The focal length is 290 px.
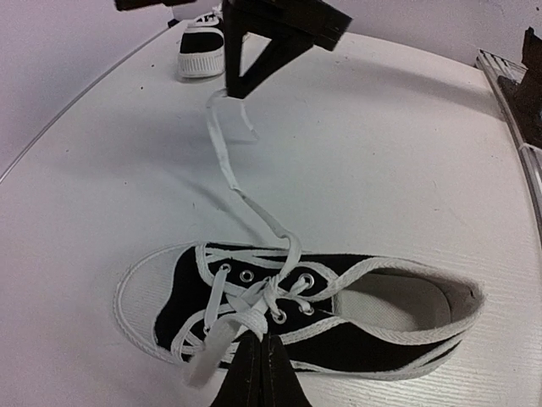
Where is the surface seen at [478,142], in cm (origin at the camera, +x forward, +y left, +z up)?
(30.7, -28.6, 7.4)

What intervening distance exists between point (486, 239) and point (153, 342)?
30.3cm

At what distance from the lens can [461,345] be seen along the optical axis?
0.565 ft

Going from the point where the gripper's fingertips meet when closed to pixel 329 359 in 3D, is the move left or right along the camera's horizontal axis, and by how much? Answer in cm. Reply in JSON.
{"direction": "right", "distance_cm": 3.4}

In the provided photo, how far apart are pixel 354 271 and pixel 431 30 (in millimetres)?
580

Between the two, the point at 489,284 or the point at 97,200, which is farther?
the point at 97,200

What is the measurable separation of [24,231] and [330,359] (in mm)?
342

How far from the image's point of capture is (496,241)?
0.733 feet

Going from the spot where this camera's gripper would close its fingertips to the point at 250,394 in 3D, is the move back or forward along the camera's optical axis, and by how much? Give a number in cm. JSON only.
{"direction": "back", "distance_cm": 3.4}

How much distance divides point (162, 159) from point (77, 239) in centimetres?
12.7

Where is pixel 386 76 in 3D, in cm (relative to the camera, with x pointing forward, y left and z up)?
(39.9, -19.3, 19.1)

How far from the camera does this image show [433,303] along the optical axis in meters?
0.162

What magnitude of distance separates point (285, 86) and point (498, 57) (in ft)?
1.653

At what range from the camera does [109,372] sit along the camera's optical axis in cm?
17.4

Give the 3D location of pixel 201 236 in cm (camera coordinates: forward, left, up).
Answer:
(24.7, 5.4, -3.3)

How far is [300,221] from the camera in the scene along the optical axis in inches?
9.88

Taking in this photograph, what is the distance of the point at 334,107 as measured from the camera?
349mm

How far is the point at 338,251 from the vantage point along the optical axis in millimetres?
232

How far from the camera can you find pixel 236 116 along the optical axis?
34.5 cm

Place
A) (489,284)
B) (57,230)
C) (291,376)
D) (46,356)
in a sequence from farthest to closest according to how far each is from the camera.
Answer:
(57,230) > (489,284) > (46,356) > (291,376)

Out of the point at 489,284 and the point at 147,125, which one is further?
the point at 147,125

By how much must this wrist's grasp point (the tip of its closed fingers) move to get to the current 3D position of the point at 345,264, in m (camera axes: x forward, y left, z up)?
(0.058, -0.044, 0.015)

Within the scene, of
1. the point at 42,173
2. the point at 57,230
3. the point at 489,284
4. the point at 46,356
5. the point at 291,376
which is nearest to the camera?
the point at 291,376

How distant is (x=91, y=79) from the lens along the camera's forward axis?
0.475 meters

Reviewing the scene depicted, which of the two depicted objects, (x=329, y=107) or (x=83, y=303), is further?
(x=329, y=107)

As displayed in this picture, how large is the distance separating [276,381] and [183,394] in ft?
0.497

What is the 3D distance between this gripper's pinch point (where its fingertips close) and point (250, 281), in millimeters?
78
